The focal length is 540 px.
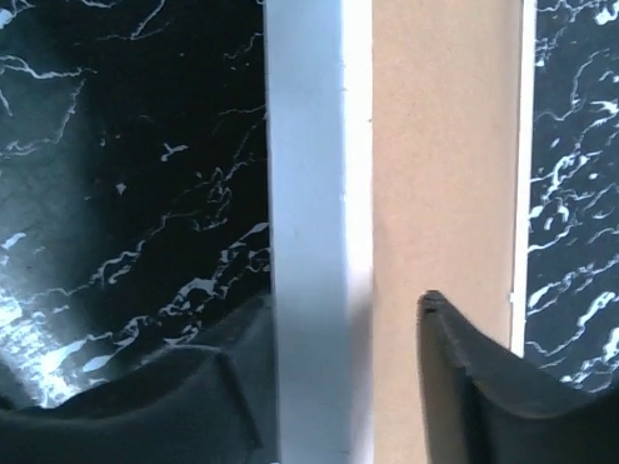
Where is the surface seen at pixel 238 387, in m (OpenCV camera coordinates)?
(-0.011, 0.026, 0.091)

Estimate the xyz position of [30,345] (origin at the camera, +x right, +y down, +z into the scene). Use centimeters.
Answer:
(-14.7, 6.1, 30.6)

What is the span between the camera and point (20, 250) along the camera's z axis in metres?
0.299

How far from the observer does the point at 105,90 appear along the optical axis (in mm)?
304

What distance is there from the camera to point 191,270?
13.15 inches

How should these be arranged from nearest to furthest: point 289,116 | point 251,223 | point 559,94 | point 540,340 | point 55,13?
1. point 289,116
2. point 55,13
3. point 251,223
4. point 559,94
5. point 540,340

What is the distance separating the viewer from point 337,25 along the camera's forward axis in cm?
11.2

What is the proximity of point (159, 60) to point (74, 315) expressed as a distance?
5.82 inches

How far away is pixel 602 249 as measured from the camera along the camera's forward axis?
0.480 metres

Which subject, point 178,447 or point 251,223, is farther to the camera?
point 251,223

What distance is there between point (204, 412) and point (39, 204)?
0.260 meters

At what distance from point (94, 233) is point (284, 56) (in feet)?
0.743

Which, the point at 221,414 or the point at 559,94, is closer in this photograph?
the point at 221,414

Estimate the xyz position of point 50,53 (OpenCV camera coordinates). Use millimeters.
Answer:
(-130, -91, 292)

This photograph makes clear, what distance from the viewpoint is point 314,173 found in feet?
0.363

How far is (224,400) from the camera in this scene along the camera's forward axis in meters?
0.084

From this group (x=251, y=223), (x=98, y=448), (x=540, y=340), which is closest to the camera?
(x=98, y=448)

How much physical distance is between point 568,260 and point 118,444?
48.4 centimetres

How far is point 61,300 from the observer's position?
1.014 feet

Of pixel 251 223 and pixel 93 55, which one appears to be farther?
pixel 251 223

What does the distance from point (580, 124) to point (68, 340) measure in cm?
42.1

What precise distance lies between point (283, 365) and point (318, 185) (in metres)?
0.040

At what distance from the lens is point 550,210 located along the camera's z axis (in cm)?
44.6
